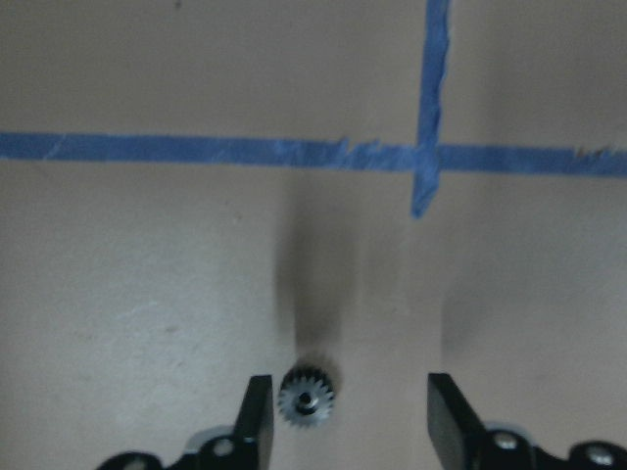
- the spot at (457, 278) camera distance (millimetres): 178
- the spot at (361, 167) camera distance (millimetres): 172
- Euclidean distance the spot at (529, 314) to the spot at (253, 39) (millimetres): 149
